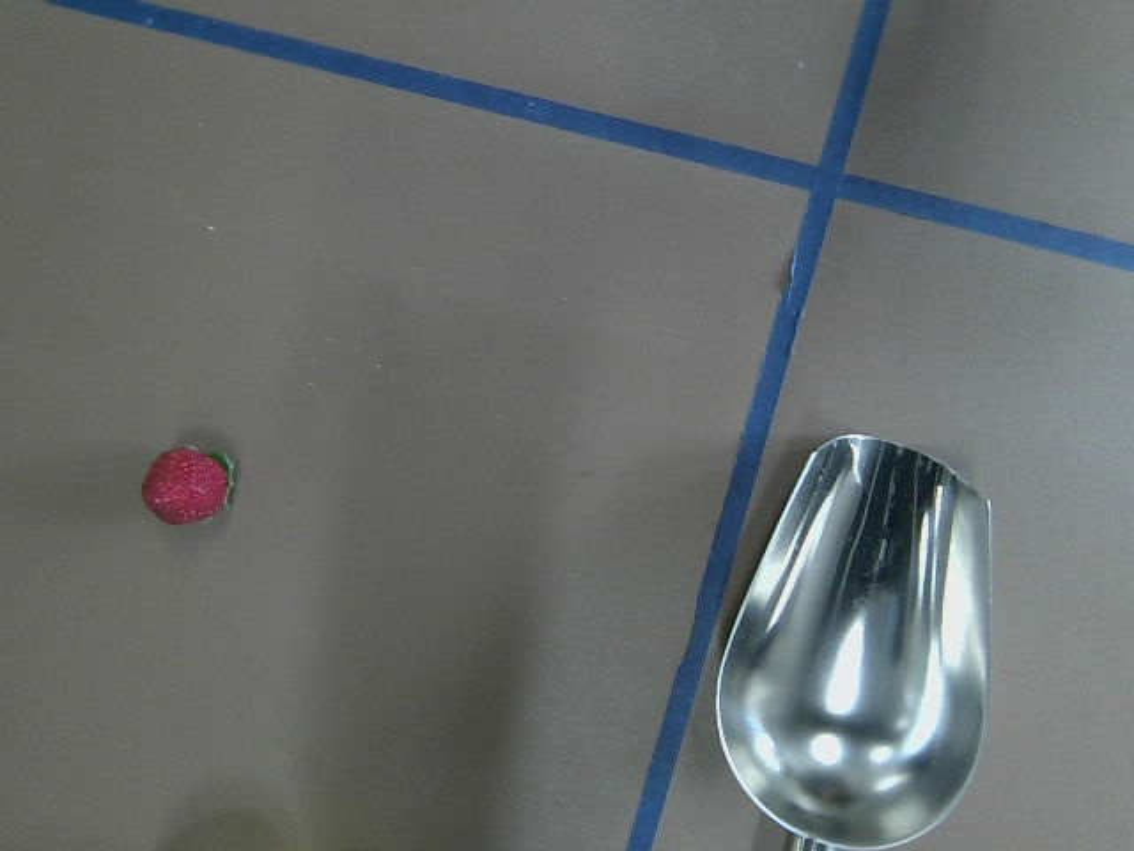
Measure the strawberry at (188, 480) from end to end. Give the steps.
Actual size ≈ 3.0 cm
Edge pixels: (188, 447), (188, 522)
Size in pixels = 522 − 447 = 75 px
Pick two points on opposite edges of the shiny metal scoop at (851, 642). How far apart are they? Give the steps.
Actual size ≈ 9.7 cm
Edge pixels: (733, 633), (987, 654)
Size in pixels = √((987 − 733)² + (654 − 633)²) = 255 px
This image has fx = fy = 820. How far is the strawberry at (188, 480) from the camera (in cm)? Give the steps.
Depth = focal length × actual size / size in pixels = 820 × 3.0 / 75 = 32.8 cm
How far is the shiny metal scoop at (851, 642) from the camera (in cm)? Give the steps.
Depth = focal length × actual size / size in pixels = 820 × 9.7 / 255 = 31.2 cm
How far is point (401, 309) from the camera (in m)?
0.340
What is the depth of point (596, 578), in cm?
34.2
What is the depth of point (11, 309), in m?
0.349
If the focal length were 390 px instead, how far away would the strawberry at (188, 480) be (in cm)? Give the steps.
Depth = focal length × actual size / size in pixels = 390 × 3.0 / 75 = 15.6 cm
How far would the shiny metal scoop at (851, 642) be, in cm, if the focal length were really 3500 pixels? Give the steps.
Depth = focal length × actual size / size in pixels = 3500 × 9.7 / 255 = 133.1 cm
